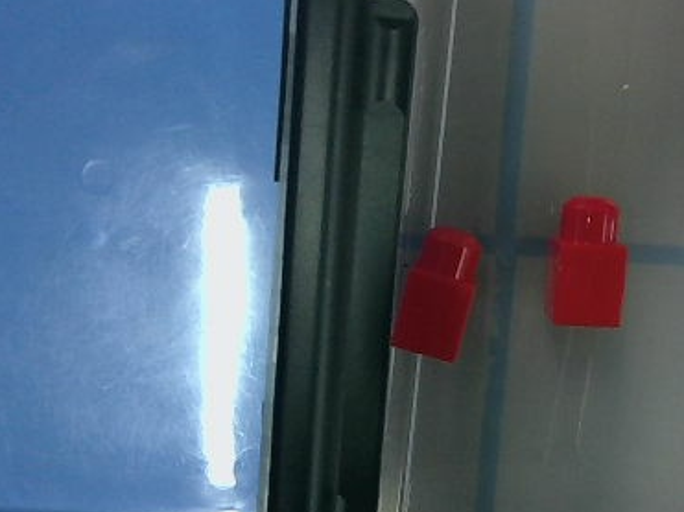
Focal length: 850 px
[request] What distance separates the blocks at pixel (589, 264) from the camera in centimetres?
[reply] 36.6 centimetres, roughly.
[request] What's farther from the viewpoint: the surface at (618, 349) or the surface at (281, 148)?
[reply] Probably the surface at (618, 349).
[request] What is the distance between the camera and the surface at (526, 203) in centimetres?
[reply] Close to 40.3 centimetres.
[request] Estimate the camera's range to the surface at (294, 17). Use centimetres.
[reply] 23.3 centimetres, roughly.
